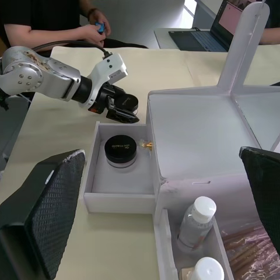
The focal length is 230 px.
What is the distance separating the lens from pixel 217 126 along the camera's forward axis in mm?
315

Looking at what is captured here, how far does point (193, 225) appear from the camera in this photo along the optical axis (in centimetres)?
25.2

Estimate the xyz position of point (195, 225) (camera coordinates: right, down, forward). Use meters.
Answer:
(0.061, 0.093, 0.248)

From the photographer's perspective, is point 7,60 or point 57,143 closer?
point 7,60

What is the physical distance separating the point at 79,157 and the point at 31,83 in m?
0.303

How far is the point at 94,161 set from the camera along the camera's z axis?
1.239 ft

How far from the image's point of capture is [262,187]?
0.282 ft

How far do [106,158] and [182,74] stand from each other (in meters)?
0.358

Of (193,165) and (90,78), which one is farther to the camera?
(90,78)

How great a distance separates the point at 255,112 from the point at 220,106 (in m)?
0.051

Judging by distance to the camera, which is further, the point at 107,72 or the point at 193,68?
the point at 193,68

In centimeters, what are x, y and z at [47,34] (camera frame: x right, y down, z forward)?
(-35.3, -40.4, 86.5)

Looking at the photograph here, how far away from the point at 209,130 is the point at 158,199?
11.5cm

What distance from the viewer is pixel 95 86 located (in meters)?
0.399

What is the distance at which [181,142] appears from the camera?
0.956 ft

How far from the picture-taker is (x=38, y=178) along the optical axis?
0.225 ft

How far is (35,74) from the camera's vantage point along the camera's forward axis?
0.339 meters
